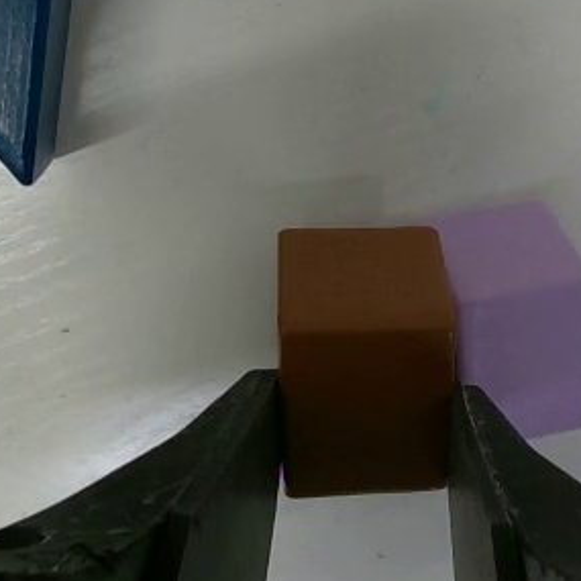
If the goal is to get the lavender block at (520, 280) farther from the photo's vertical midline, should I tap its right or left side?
left
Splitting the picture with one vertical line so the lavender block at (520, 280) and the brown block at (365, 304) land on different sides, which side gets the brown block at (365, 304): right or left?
left
